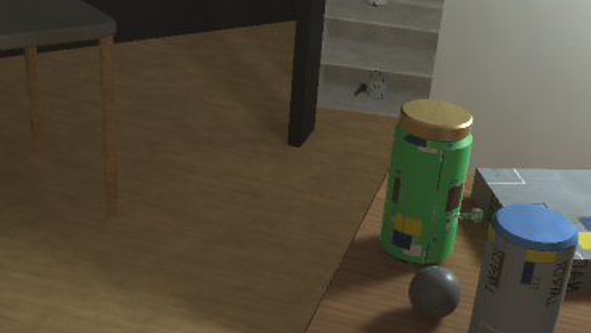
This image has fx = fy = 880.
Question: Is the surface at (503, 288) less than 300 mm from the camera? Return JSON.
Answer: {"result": false}

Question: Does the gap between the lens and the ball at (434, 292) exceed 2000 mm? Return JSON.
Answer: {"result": false}

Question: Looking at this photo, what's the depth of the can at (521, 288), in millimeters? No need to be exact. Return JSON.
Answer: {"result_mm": 618}

